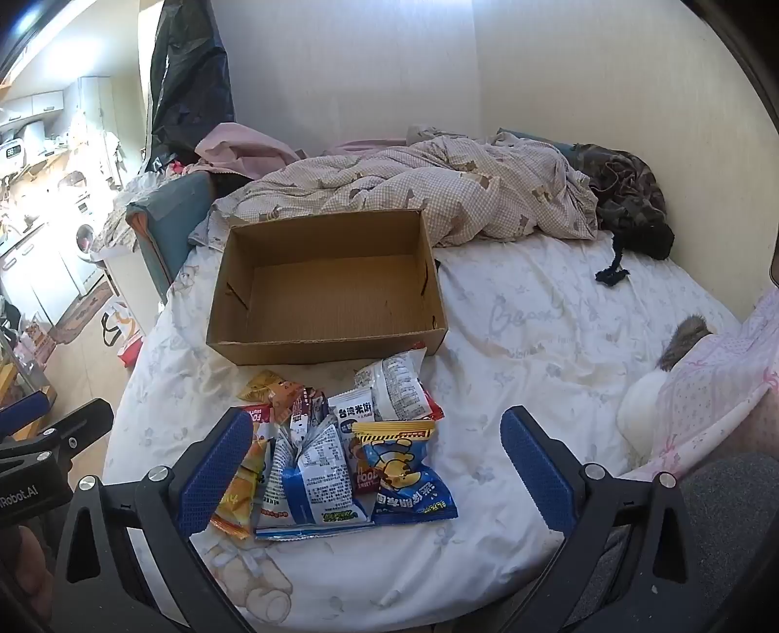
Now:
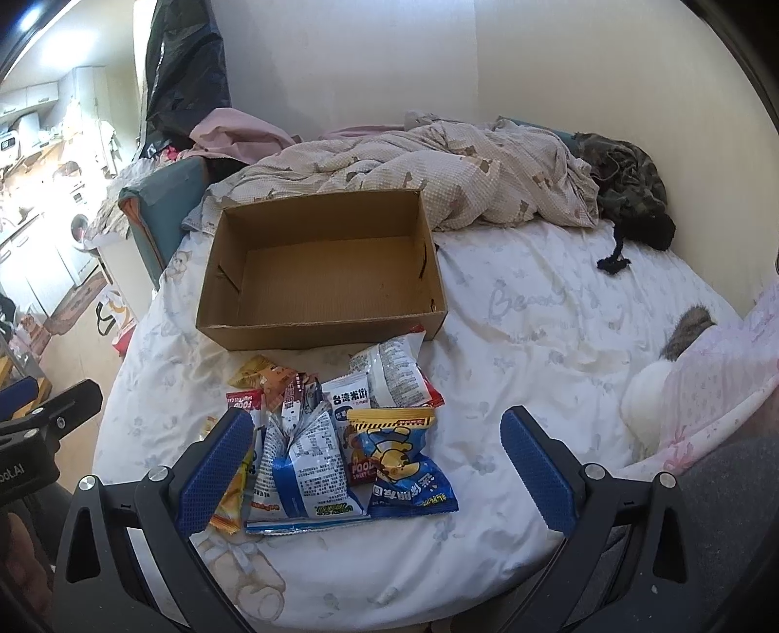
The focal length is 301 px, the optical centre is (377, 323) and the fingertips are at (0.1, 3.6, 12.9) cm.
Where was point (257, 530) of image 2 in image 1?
[266, 536]
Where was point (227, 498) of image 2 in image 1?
[238, 505]
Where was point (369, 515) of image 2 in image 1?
[373, 522]
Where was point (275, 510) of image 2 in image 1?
[283, 517]
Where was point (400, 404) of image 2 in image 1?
[403, 417]
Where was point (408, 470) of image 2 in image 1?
[410, 479]
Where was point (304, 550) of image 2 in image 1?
[311, 555]
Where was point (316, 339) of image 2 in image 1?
[322, 355]
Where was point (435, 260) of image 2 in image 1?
[436, 278]
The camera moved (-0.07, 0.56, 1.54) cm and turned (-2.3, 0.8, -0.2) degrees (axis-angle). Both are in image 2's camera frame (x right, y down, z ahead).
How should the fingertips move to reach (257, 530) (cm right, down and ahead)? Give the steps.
Match in image 1: (266, 536)
Lens distortion: too large to triangulate
Depth ~ 19.5 cm
Right of the camera ~ -10.1 cm
Down from the camera ~ 17.5 cm
From the fingertips = (right, down, depth) - fingertips = (-10.1, 17.5, 19.5) - (0.1, 3.6, 12.9) = (-10.2, 13.9, 6.6) cm
Is that point where the fingertips would close? no
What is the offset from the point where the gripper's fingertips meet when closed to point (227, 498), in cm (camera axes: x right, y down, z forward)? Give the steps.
Match in image 1: (238, 505)
Lens distortion: too large to triangulate
Depth ~ 18.9 cm
Right of the camera ~ -12.0 cm
Down from the camera ~ 14.0 cm
From the fingertips = (right, down, depth) - fingertips = (-12.0, 14.0, 18.9) - (0.1, 3.6, 12.9) = (-12.1, 10.4, 6.0) cm
Is that point where the fingertips would close? no
